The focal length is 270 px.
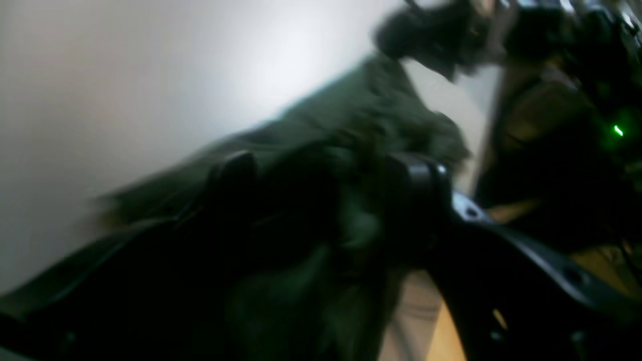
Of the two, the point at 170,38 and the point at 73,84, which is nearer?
the point at 73,84

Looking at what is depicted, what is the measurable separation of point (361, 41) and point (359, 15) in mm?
72

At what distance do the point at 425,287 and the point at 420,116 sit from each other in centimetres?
21.7

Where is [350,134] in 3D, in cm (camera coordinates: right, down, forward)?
(2.5, -4.9, 27.4)

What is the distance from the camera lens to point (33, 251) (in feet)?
0.48

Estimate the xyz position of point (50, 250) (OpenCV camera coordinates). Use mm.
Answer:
(-154, 38, 150)

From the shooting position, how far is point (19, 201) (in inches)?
5.98

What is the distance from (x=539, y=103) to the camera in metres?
0.77

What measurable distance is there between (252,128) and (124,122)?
0.10 m

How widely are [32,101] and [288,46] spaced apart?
23.9 centimetres

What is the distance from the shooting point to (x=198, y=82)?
24.3 centimetres

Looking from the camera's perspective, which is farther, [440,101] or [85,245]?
[440,101]

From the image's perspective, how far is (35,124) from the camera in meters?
0.17

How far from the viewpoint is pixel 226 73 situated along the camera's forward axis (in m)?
0.26

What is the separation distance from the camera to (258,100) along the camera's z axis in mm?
269

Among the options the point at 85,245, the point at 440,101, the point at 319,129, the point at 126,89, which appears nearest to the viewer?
the point at 85,245

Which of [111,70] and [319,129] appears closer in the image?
[111,70]

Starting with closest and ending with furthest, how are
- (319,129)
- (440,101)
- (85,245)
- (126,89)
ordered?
1. (85,245)
2. (126,89)
3. (319,129)
4. (440,101)

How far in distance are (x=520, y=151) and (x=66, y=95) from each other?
3.318ft

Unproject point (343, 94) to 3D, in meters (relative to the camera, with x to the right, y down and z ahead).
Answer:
(0.022, -0.109, 0.334)

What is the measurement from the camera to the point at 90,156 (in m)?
0.18

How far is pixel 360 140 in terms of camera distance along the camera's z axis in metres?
0.27

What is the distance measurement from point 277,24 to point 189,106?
17.8cm
